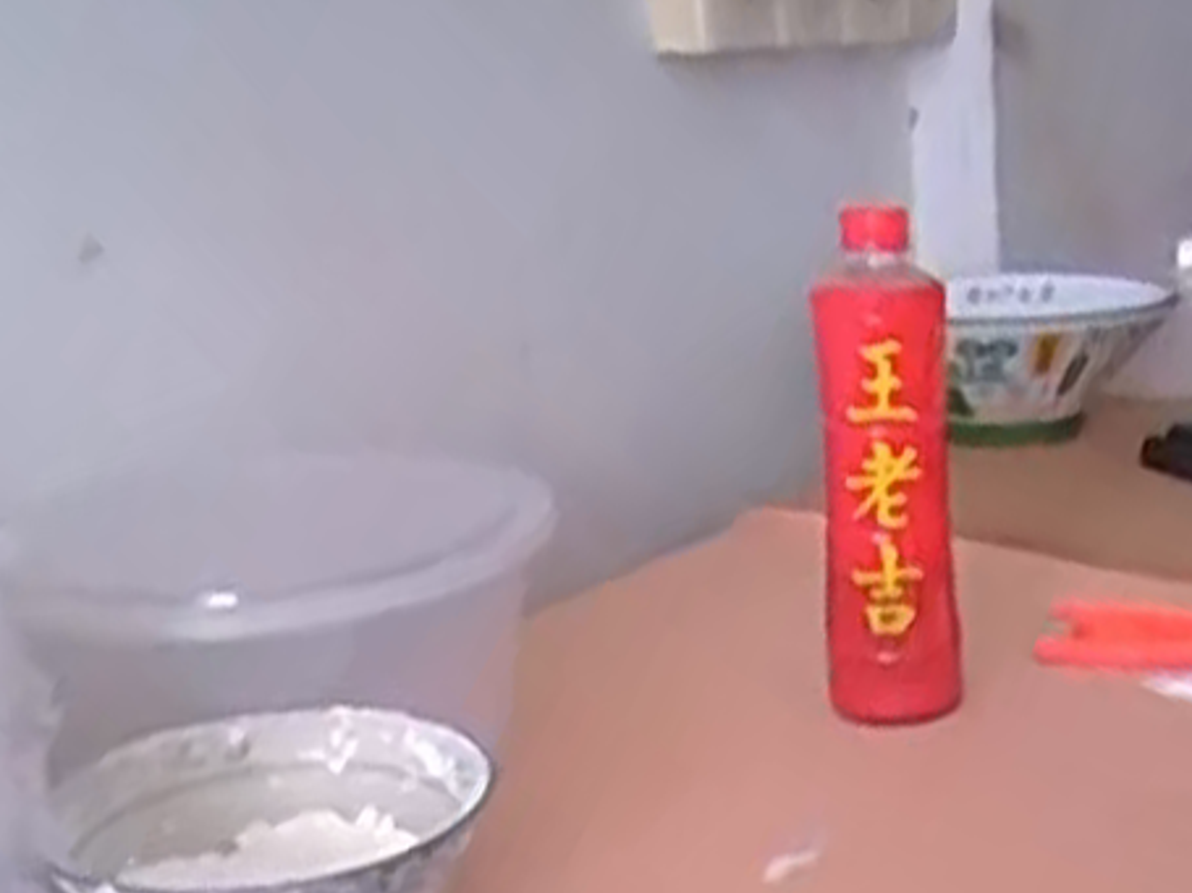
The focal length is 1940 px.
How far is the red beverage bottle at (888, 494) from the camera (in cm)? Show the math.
Endpoints: (872, 204), (898, 724)
Real size ~ 23.2 cm
Size in pixels = sqrt((898 - 872)**2 + (724 - 204)**2) = 521 px
Depth = focal length * real size / size in pixels = 1940 * 23.2 / 521 = 86.4 cm
